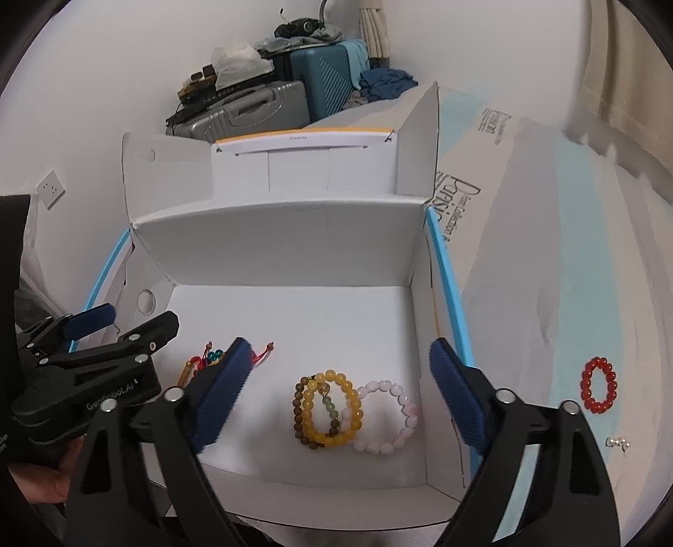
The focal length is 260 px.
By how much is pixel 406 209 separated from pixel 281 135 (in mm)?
306

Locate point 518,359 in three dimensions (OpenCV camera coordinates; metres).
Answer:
(0.191, 0.094, 0.226)

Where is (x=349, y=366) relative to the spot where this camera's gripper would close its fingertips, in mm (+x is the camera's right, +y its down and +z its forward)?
(5, 54, 115)

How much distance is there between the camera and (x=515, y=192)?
1.424 feet

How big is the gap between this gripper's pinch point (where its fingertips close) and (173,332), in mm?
117

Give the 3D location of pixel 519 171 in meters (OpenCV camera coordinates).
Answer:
(0.432, -0.254, 0.494)

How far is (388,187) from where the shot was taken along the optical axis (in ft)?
1.393

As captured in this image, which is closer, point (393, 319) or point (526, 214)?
point (393, 319)

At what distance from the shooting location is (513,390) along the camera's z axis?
0.206 metres

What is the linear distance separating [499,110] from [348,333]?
1000 mm

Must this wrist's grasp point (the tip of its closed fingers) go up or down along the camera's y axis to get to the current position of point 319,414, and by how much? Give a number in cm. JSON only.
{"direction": "down", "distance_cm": 9.4}

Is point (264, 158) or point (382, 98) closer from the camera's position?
point (264, 158)

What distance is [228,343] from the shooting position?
0.863 ft

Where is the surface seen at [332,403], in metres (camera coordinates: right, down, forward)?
(-0.011, 0.121, 0.220)

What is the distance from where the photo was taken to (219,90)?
57.6 cm

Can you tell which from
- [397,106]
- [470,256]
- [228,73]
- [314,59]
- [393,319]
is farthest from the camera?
[397,106]

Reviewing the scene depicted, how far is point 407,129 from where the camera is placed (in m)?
0.315

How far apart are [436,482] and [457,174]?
20.69 inches

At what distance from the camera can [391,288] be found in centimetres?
30.0

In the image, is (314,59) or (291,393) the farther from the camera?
(314,59)

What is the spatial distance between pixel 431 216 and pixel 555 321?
0.233 m

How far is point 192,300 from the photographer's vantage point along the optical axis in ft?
0.989

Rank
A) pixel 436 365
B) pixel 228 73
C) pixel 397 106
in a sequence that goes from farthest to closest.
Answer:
1. pixel 397 106
2. pixel 228 73
3. pixel 436 365

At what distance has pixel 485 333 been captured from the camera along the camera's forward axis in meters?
0.252

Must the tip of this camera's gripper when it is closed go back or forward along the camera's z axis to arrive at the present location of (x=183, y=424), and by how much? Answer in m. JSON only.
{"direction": "back", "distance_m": 0.075}

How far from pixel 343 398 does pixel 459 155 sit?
586mm

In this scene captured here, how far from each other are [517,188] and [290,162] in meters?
0.467
